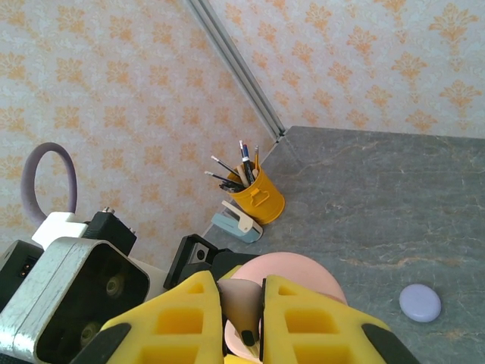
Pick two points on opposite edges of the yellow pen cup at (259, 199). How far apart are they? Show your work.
Real span ≈ 8.7 cm
Endpoints: (245, 213), (274, 186)
Apparent span = √((274 - 245)² + (213 - 186)²) = 40 px
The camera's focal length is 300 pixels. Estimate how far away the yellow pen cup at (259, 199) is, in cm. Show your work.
Depth = focal length × real span / apparent span = 300 × 8.7 / 40 = 65.2 cm
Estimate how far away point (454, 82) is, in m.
0.48
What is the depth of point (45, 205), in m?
0.60
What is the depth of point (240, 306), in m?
0.09
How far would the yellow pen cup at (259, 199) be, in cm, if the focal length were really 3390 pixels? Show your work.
Depth = focal length × real span / apparent span = 3390 × 8.7 / 40 = 737.3 cm
